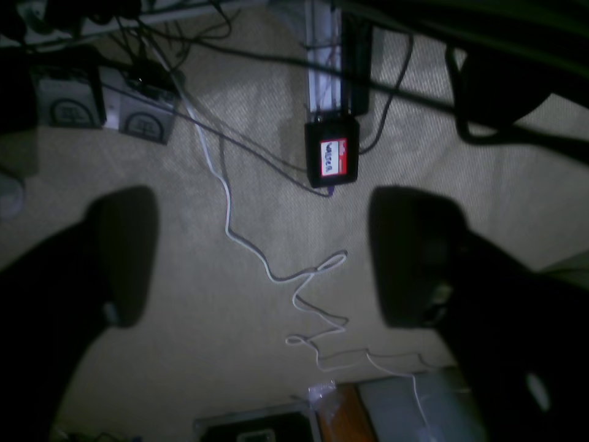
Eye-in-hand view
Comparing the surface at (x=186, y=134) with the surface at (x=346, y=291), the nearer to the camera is the surface at (x=186, y=134).
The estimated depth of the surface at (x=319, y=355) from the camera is 1.08 metres.
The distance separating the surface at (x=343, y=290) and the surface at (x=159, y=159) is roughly 0.57 metres.
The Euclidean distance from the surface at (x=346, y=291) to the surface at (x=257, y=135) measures 0.49 metres.
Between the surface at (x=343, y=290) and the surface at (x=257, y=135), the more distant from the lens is the surface at (x=343, y=290).
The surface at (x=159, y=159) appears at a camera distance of 0.61 metres.
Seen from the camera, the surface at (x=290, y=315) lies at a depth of 0.92 metres.
